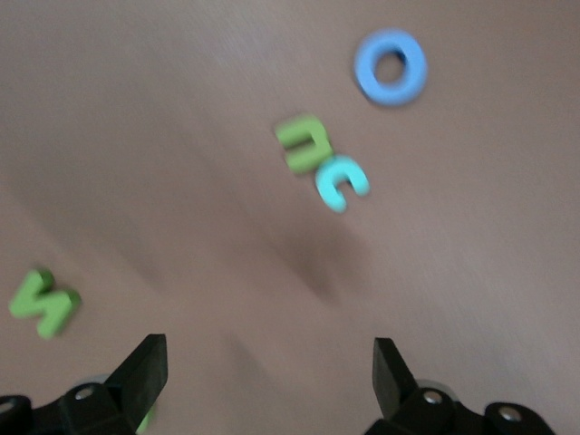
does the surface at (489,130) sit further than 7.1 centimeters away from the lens Yes
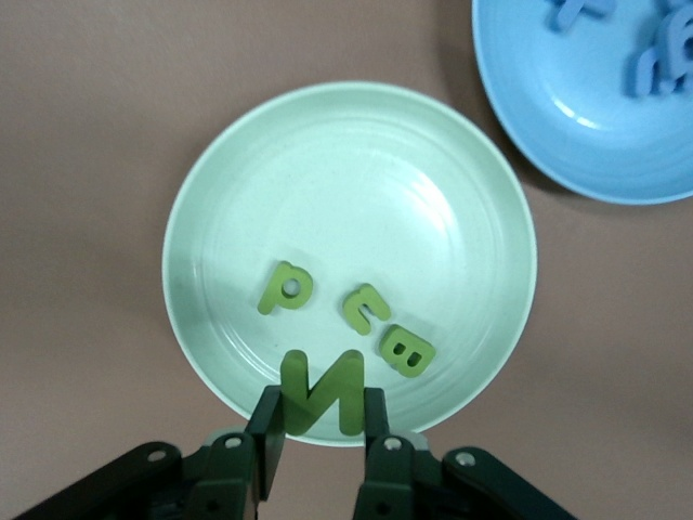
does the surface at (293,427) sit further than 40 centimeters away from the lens No
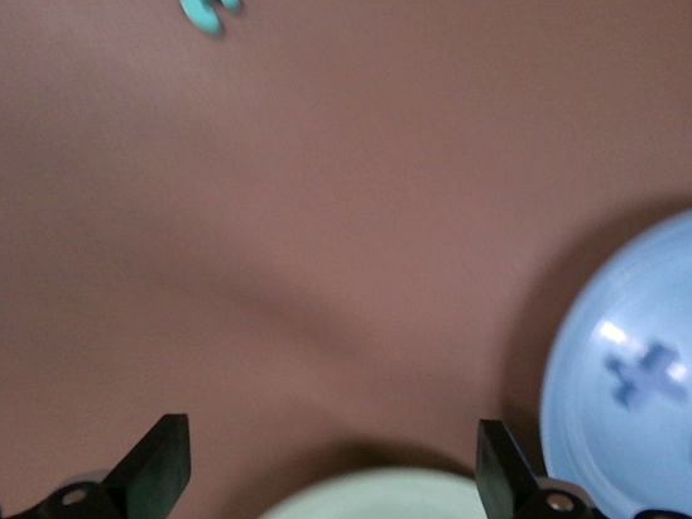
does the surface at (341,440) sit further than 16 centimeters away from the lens Yes
